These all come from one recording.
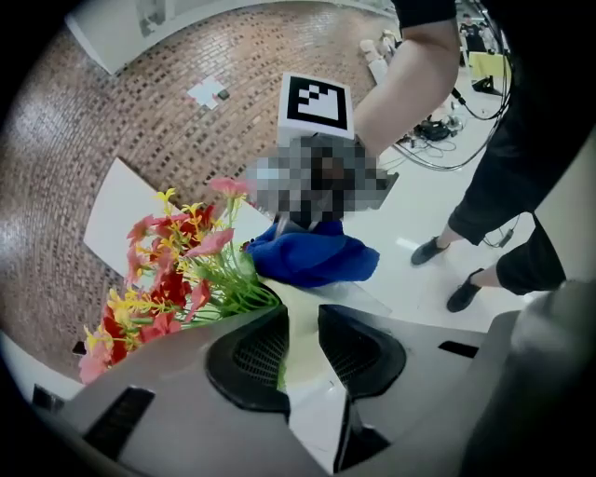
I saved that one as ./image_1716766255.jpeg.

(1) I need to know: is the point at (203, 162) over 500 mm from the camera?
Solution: Yes
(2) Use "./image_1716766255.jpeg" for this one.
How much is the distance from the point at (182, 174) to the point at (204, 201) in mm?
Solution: About 328 mm
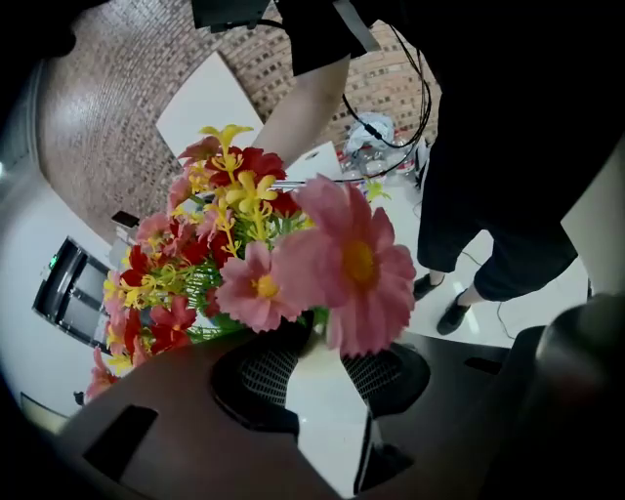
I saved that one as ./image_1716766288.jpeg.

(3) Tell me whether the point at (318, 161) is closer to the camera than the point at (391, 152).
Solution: Yes
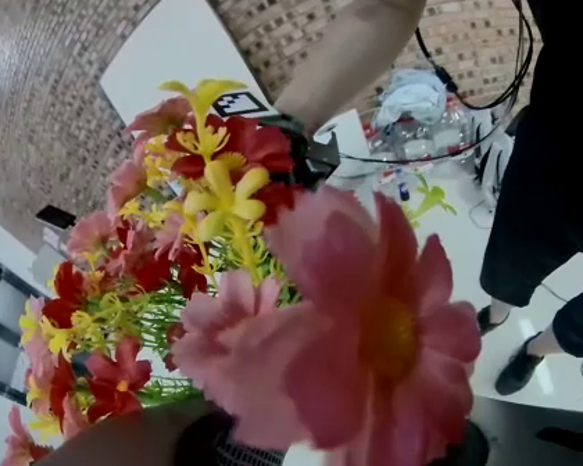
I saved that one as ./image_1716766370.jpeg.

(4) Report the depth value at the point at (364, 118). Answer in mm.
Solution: About 1200 mm
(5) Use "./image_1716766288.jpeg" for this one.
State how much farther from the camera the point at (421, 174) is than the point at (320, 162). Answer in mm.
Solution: About 393 mm
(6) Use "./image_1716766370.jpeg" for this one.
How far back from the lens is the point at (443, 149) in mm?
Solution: About 1035 mm
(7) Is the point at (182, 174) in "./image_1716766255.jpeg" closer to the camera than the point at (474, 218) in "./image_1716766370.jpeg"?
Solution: No
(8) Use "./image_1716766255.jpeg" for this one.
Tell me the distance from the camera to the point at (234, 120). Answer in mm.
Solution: About 1047 mm
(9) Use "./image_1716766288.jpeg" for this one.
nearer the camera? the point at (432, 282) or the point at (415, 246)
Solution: The point at (432, 282)
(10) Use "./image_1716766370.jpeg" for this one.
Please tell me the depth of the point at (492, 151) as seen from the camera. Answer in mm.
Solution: About 697 mm
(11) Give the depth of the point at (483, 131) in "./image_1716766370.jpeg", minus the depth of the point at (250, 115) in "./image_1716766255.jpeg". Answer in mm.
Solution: -236 mm
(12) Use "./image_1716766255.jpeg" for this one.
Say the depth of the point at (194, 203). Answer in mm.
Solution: About 1122 mm
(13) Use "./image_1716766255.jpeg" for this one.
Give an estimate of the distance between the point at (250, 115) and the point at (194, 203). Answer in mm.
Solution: About 1041 mm
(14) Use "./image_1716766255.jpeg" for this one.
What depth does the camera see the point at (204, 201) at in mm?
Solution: About 1179 mm
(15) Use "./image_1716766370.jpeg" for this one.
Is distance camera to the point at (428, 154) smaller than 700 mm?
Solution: No
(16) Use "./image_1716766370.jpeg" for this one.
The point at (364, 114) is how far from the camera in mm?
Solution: About 1196 mm
